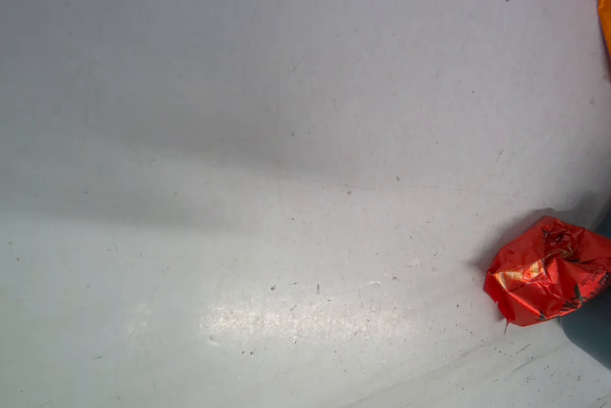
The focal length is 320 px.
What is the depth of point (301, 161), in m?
0.153
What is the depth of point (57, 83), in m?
0.117
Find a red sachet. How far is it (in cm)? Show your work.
Location: (554, 268)
Edge pixels: (499, 309), (598, 234)
Size in pixels = sqrt((598 - 499)**2 + (309 - 234)**2) = 124 px
Physical size ~ 7.3 cm
Distance = focal length * physical size / size in pixels = 320 * 7.3 / 124 = 18.8 cm
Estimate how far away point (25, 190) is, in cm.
12.4
